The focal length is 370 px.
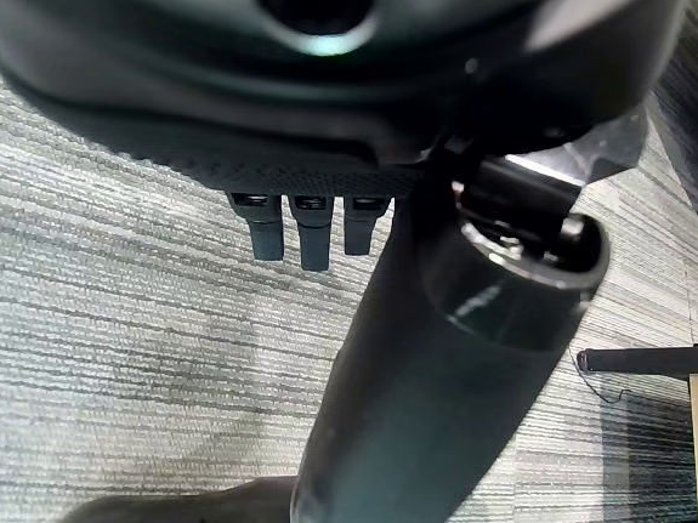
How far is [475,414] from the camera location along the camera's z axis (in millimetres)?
56

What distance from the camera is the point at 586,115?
0.053 metres

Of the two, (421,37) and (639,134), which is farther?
(639,134)

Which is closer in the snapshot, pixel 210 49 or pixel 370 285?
pixel 210 49

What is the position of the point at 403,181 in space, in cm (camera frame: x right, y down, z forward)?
(1.1, -1.6, 7.2)

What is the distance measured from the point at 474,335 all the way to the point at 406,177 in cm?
3.3

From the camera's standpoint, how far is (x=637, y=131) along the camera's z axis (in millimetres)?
63

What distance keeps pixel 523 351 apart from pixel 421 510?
0.132 feet

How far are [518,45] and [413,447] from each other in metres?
0.060

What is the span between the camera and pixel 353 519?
0.074 metres

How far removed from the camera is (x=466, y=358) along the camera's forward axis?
0.170 ft

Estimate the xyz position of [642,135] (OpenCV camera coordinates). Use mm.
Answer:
(52, -22, 65)

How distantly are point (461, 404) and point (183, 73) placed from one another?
5.9cm

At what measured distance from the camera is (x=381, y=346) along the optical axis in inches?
2.37

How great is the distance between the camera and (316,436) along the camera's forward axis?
0.256 ft

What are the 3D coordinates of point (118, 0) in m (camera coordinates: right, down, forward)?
(-0.024, -0.028, 0.040)

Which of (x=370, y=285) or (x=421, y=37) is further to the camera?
(x=370, y=285)

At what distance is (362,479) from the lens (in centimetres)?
6.8

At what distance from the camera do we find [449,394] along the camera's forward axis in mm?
55

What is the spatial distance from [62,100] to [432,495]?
85mm
